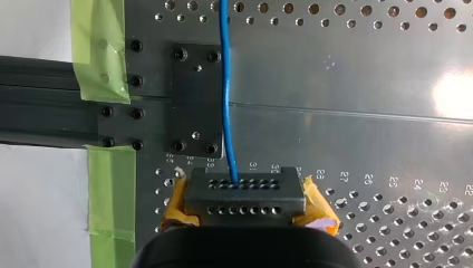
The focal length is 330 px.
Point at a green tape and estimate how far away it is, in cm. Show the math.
Position in the image: (112, 161)
Edges: (89, 207), (134, 207)
Size in the image = 134 - 89 = 45 px
Physical size ~ 4.8 cm
Depth = focal length * physical size / size in the image = 330 * 4.8 / 45 = 35.2 cm
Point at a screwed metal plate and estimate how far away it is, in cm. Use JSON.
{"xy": [351, 109], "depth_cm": 27.9}
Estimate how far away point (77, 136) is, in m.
0.339
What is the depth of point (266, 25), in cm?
27.6
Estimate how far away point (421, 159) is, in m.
0.278
